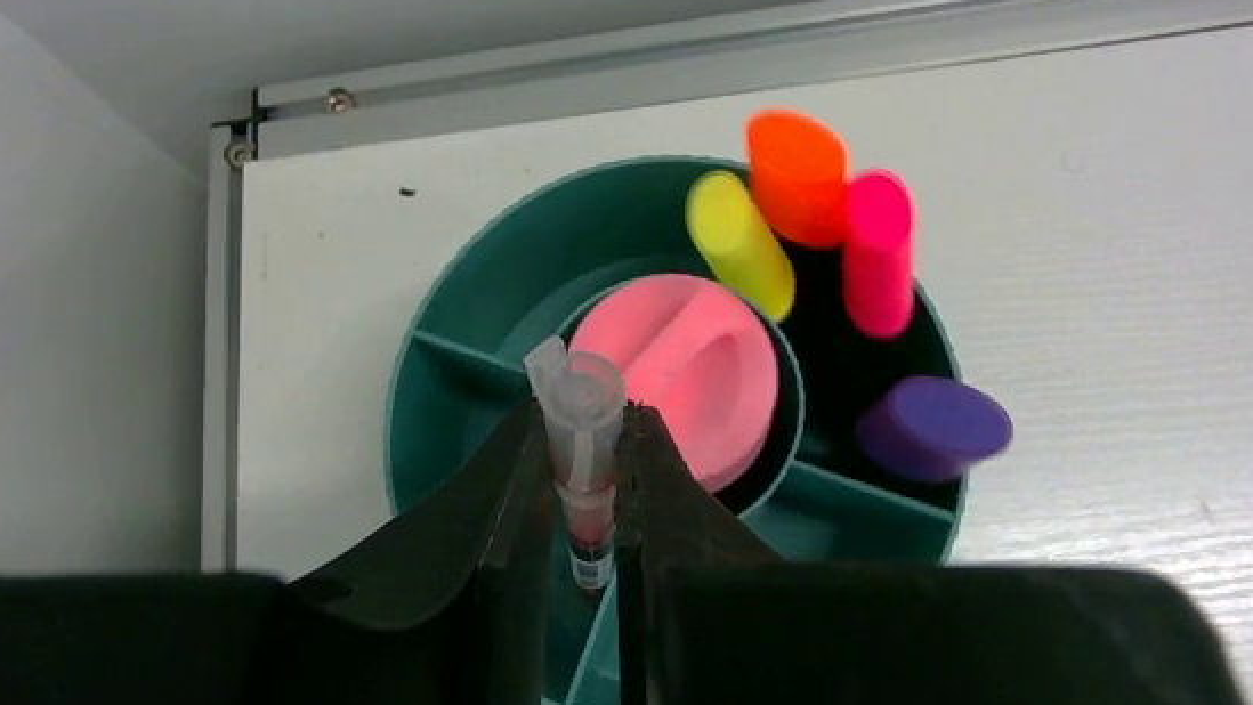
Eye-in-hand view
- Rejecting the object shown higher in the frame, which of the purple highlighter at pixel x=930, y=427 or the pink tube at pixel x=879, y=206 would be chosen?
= the purple highlighter
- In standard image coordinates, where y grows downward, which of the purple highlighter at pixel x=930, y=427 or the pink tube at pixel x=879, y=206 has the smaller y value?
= the pink tube
